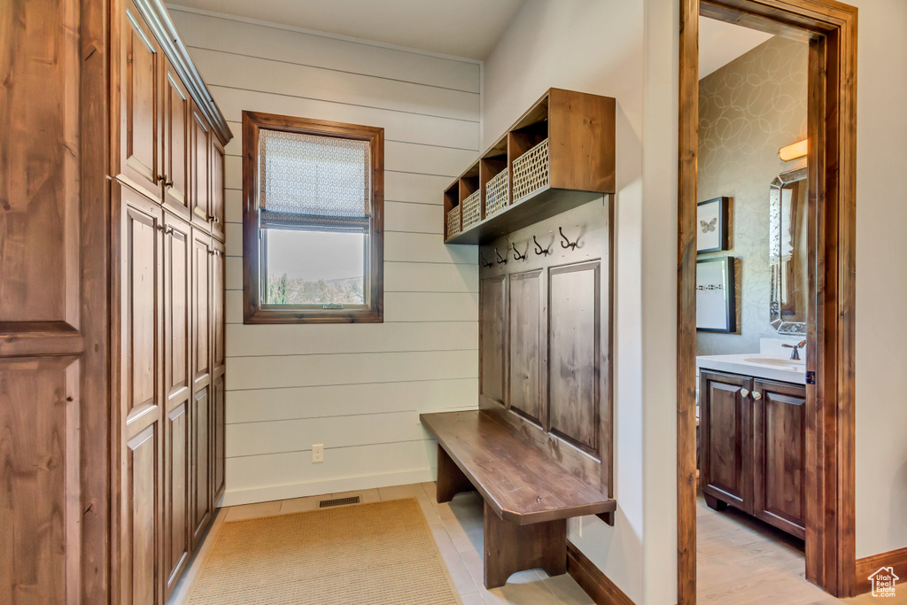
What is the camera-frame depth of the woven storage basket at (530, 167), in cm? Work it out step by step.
Edges: (547, 138), (513, 202)
Real size across the line of sight ≈ 30.0 cm
Size in pixels = √((547 − 513)² + (202 − 138)²) = 72 px
Focal length ≈ 430 px
Distance from the camera = focal length × real size ÷ size in pixels = 430 × 30.0 ÷ 72 = 179.2 cm
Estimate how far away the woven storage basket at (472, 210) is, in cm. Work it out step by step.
Edges: (479, 189), (462, 230)
Real size across the line of sight ≈ 25.7 cm
Size in pixels = √((479 − 462)² + (230 − 189)²) = 44 px
Distance from the camera = focal length × real size ÷ size in pixels = 430 × 25.7 ÷ 44 = 251.2 cm
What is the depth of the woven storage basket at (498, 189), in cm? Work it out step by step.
Edges: (508, 168), (487, 217)
Real size across the line of sight ≈ 26.9 cm
Size in pixels = √((508 − 487)² + (217 − 168)²) = 53 px
Distance from the camera = focal length × real size ÷ size in pixels = 430 × 26.9 ÷ 53 = 218.2 cm
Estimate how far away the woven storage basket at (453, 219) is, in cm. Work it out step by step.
Edges: (453, 207), (453, 235)
Real size across the line of sight ≈ 18.2 cm
Size in pixels = 235 − 207 = 28 px
Distance from the camera = focal length × real size ÷ size in pixels = 430 × 18.2 ÷ 28 = 279.5 cm
